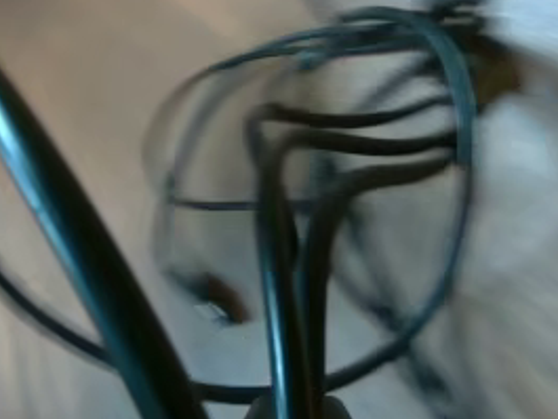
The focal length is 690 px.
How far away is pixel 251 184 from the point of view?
0.32m

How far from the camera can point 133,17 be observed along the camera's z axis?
0.45m

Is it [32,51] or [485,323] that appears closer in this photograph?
[485,323]

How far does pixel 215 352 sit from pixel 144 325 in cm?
25.9

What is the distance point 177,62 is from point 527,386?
27.0 centimetres

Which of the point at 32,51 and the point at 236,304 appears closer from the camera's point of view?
the point at 236,304

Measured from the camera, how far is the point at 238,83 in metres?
0.35

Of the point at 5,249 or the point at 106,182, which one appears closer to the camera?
the point at 106,182

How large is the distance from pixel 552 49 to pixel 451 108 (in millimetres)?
40

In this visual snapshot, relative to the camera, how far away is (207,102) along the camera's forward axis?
1.194ft

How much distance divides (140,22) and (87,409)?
0.24 metres

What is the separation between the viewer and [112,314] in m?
0.06

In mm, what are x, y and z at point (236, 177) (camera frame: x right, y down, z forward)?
(-20, -16, 331)

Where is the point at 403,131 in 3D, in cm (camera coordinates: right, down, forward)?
(4.8, -3.0, 26.1)

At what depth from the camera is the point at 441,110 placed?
25.1 cm

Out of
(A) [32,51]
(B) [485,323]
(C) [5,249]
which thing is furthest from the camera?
(A) [32,51]

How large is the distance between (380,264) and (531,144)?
2.80 inches

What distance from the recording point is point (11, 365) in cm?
45.7

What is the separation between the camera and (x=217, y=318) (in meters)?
0.32

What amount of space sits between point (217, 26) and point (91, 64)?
0.469 feet

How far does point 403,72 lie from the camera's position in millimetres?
265

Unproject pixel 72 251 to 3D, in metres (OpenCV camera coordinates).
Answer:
(-0.018, 0.004, 0.062)

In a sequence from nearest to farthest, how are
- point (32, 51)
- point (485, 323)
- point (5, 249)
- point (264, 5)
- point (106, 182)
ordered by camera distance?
point (485, 323) < point (264, 5) < point (106, 182) < point (5, 249) < point (32, 51)
